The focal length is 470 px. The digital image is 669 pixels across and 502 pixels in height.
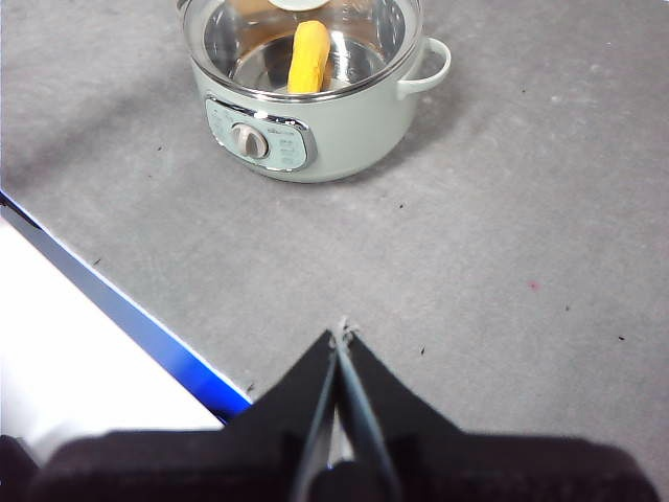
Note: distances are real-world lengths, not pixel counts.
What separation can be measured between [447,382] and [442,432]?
0.369 metres

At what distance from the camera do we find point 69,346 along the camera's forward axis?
17.64 inches

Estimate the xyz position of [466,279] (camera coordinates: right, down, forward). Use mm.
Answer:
(125, 31, 476)

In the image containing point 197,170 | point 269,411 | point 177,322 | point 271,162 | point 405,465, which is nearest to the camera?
point 405,465

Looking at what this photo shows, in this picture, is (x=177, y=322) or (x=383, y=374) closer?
(x=383, y=374)

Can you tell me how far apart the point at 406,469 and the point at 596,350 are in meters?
0.442

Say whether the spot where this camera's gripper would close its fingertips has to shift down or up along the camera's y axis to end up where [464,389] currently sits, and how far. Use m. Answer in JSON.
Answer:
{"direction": "down", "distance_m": 0.100}

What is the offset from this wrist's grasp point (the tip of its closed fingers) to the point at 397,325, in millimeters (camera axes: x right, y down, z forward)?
(53, 48, 321)

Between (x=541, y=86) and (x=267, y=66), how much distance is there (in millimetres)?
348

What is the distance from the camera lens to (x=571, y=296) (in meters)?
0.464

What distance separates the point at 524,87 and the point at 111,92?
0.532 meters

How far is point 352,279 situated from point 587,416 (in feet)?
0.794

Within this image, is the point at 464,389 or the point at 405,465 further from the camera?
the point at 464,389

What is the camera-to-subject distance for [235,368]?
437 millimetres

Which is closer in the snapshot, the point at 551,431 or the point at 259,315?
the point at 551,431

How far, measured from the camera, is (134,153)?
564mm

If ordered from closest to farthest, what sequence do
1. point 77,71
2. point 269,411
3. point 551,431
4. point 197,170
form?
point 269,411 < point 551,431 < point 197,170 < point 77,71

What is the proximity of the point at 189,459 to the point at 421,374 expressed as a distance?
39.9 cm

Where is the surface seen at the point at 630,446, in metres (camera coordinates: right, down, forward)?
(0.242, 0.166, 0.397)

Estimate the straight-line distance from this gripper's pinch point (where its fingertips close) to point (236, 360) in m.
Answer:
0.332

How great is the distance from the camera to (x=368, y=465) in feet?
0.290

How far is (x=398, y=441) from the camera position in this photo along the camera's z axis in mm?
68

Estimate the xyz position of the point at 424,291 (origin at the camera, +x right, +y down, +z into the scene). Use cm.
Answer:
(8.2, 4.2, 47.1)

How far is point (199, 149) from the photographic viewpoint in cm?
56.7

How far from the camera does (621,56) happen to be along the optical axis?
2.056 feet

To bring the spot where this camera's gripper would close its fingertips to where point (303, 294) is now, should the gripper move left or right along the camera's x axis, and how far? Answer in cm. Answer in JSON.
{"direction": "left", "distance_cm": 3.9}

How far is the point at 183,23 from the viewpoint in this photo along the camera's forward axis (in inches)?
19.71
